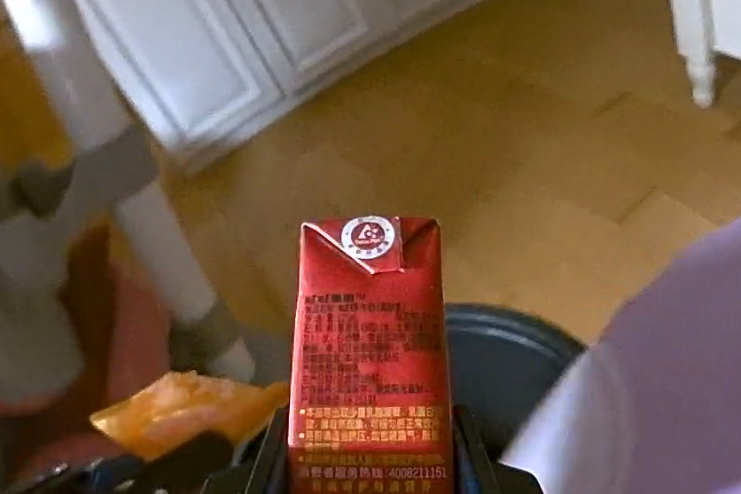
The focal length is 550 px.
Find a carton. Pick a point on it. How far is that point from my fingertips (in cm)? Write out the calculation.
Where the fingertips would meet: pixel (366, 449), depth ≈ 12.9 cm
Carton: pixel (371, 416), depth ≈ 10.5 cm
Ahead = object depth - fingertip depth = 10.5 - 12.9 = -2.4 cm
Right of the fingertips ≈ 0.1 cm
Down from the fingertips ≈ -1.3 cm
Distance = sqrt(ahead^2 + right^2 + down^2) = sqrt((-2.4)^2 + 0.1^2 + (-1.3)^2) = 2.7 cm
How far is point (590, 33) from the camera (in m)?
1.459
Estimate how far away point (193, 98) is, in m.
1.726
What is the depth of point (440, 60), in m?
1.686
